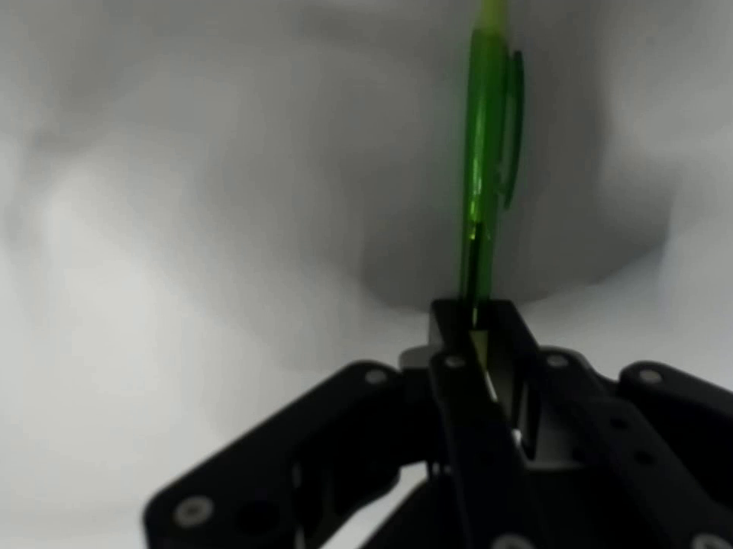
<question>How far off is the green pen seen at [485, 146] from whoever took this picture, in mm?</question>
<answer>Somewhere near 149 mm.</answer>
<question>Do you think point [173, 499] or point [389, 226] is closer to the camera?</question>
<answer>Point [173, 499], it seems.</answer>
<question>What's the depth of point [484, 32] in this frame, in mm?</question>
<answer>Roughly 141 mm from the viewpoint.</answer>
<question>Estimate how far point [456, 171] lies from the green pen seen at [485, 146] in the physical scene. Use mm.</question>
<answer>Close to 11 mm.</answer>
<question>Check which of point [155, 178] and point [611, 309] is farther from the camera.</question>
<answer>I think point [611, 309].</answer>
